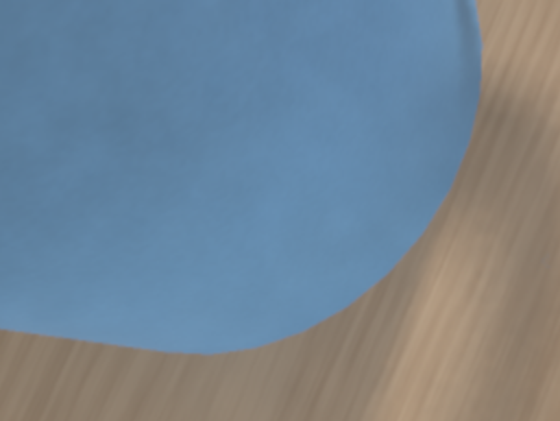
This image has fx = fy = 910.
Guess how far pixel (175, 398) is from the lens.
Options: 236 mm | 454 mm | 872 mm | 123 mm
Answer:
123 mm
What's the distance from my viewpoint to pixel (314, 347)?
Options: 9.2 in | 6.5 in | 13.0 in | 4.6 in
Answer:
4.6 in
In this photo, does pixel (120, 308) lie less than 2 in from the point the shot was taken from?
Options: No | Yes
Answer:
No
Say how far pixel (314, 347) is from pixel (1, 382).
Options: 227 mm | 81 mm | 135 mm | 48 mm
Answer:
48 mm
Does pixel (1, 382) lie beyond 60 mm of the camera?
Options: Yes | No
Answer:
Yes
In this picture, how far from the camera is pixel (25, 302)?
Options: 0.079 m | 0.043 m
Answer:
0.079 m
